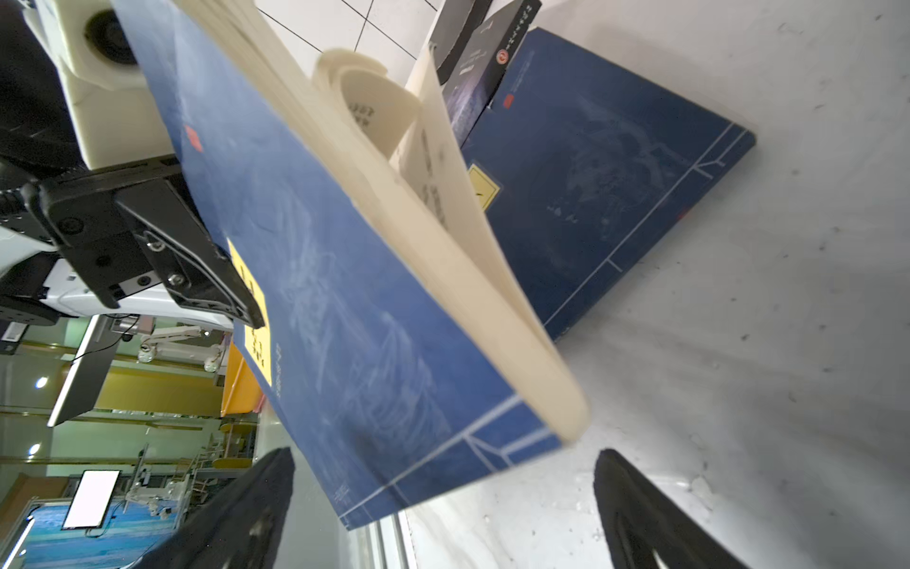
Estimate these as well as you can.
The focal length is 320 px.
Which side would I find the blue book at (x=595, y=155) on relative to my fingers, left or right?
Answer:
To reach the blue book at (x=595, y=155), the hand has to go right.
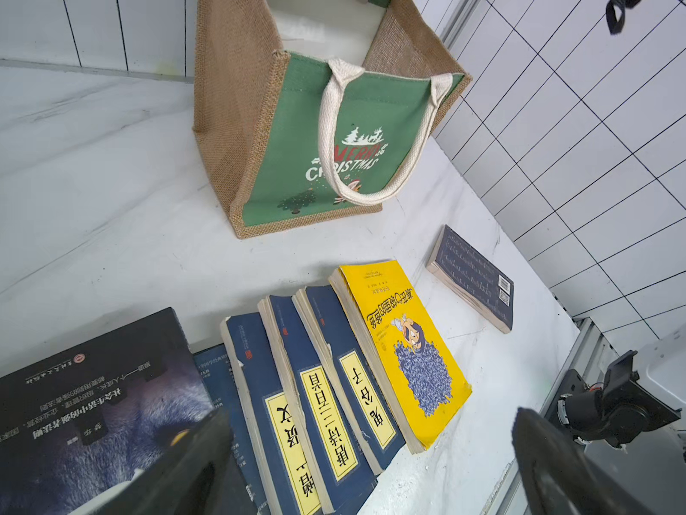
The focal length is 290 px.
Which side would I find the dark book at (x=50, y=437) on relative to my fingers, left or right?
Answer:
To reach the dark book at (x=50, y=437), the hand has to go left.
